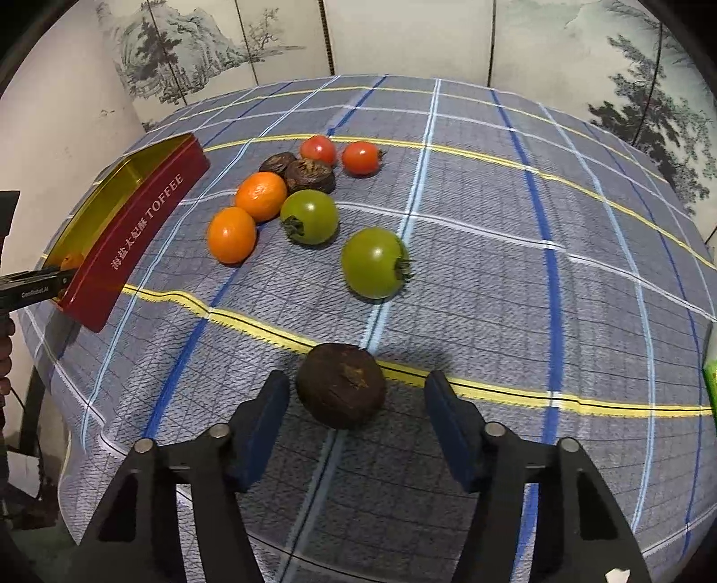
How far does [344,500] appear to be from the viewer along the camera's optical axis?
0.334 feet

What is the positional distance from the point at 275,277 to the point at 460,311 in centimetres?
11.0

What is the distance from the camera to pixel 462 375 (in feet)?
0.415

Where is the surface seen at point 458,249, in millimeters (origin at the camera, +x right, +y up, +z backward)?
(65, 35, -165)

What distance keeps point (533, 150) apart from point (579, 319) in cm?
22.2

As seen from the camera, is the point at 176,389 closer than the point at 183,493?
No

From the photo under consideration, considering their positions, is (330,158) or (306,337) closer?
(306,337)

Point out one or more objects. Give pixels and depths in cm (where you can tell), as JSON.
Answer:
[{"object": "dark brown wrinkled fruit", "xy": [341, 386], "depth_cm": 10.4}, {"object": "green packet", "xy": [710, 381]}]

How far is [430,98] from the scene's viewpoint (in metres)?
0.315

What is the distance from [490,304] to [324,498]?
13.4cm

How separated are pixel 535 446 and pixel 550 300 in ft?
0.356

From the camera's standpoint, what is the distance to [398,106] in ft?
0.979

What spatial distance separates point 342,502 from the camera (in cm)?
10.1

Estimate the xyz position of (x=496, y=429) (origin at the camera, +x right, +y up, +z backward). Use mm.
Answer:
(44, -39, -71)

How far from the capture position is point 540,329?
0.431 feet

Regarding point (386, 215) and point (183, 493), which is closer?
point (183, 493)

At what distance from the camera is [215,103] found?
46.4 cm

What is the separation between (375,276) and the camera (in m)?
0.132
